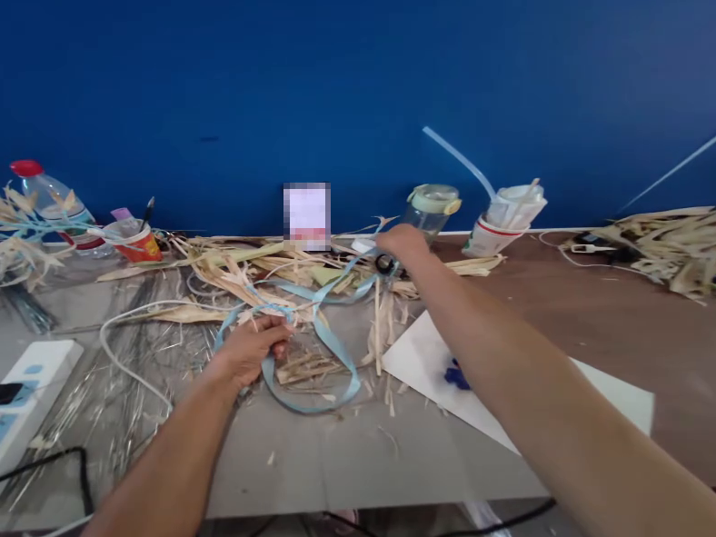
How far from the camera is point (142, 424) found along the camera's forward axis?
27.1 centimetres

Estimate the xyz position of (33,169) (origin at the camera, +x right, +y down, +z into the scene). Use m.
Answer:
(-0.430, -0.177, 0.288)

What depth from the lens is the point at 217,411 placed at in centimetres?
26.2

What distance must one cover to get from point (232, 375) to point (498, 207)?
19.19 inches

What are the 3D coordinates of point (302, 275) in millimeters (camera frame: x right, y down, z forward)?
(-95, 17, 482)

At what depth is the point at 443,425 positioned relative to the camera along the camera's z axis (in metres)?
0.351

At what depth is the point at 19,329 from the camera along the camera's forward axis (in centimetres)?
31.1

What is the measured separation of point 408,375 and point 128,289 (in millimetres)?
446

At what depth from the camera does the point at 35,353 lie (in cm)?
26.9

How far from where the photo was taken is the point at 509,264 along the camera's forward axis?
0.599m

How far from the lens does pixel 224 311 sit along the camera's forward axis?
1.241 feet

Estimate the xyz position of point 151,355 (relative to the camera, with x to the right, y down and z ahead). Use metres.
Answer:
(-0.267, 0.153, 0.330)

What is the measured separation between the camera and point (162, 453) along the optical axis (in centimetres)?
22.5

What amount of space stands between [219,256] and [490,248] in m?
0.461

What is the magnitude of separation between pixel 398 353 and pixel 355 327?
6.7cm

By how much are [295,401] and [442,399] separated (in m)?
0.169

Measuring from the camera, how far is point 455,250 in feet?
2.077
